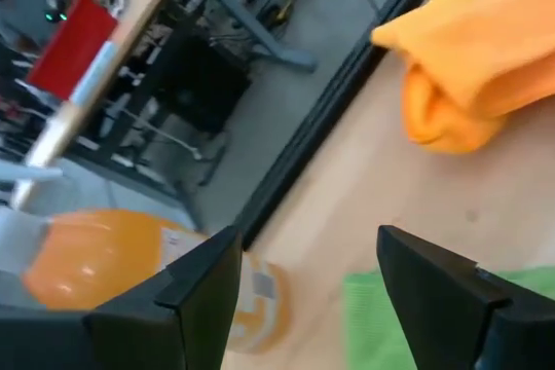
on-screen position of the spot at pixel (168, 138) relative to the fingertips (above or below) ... above
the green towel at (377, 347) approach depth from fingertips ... 7.8 cm
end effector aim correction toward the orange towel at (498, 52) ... 13.6 cm right; 6.5 cm up
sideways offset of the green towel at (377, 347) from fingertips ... 5.6 cm right
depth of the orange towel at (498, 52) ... 22.0 cm
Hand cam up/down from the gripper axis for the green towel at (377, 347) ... down
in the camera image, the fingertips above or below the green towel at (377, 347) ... above
